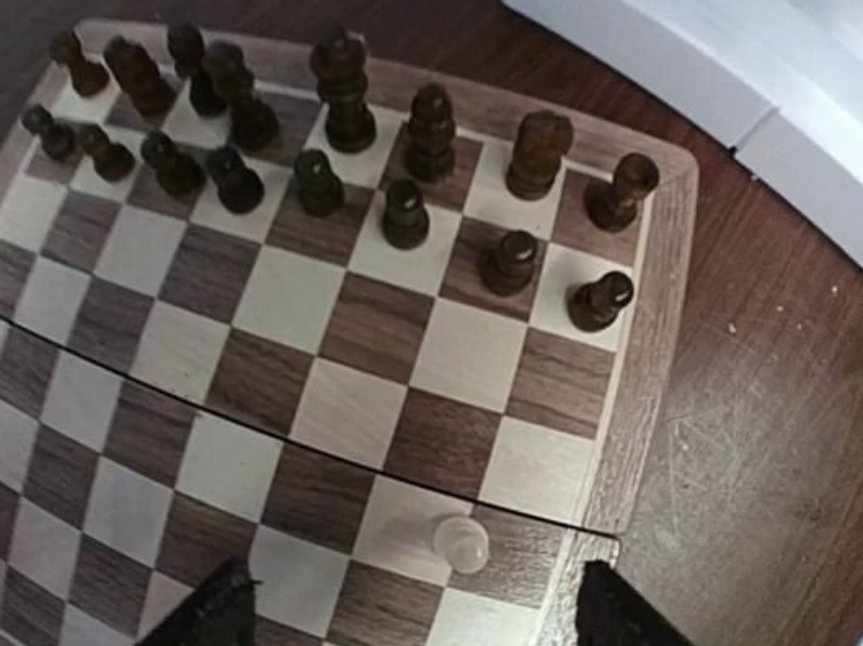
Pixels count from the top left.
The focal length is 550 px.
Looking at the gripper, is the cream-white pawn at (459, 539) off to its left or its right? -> Right.
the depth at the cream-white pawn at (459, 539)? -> 15.4 centimeters.
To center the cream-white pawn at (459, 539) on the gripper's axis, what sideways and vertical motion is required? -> Right: 1.3 centimeters / down: 4.0 centimeters.
